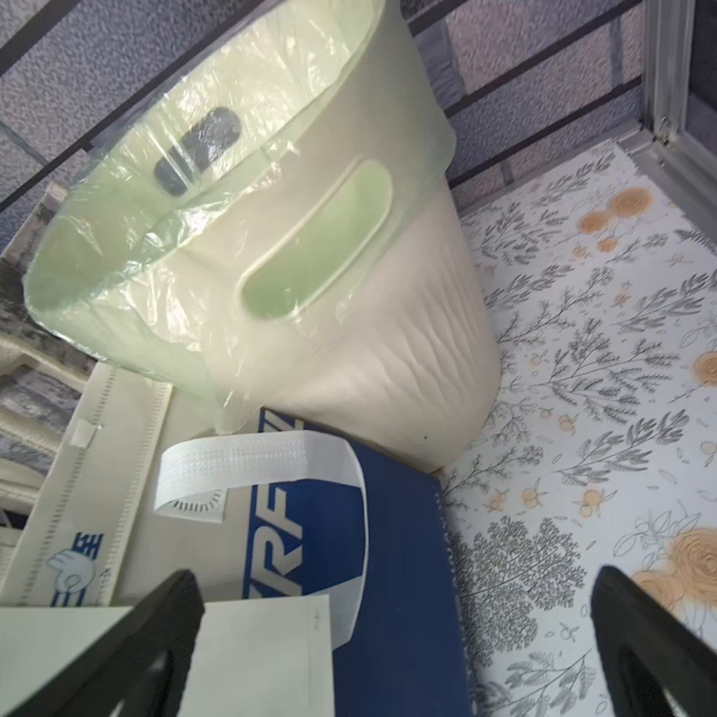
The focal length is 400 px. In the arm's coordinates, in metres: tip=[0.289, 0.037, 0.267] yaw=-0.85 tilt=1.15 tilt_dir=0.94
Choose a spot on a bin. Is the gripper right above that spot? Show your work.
Bin: pixel (250, 262)
Going straight down, the gripper lands at: (556, 651)
Offset right in the picture ≈ -0.055 m
Offset up in the picture ≈ 0.113 m
Picture right, in the arm's axes = (cos(yaw), sin(yaw)) = (cos(-0.85), sin(-0.85)) = (0.660, -0.751)
Picture up, in the arm's axes = (-sin(yaw), cos(yaw)) = (0.751, 0.660)
Move = offset right · picture right + offset up · picture up = -0.055 · (0.660, -0.751) + 0.113 · (0.751, 0.660) = (0.049, 0.116) m
New position = tip + move = (0.289, 0.037) + (0.049, 0.116) = (0.338, 0.153) m
Length of the move = √(0.049² + 0.116²) = 0.126 m
Lined up (within 0.02 m)? 0.126 ≥ 0.02, so no
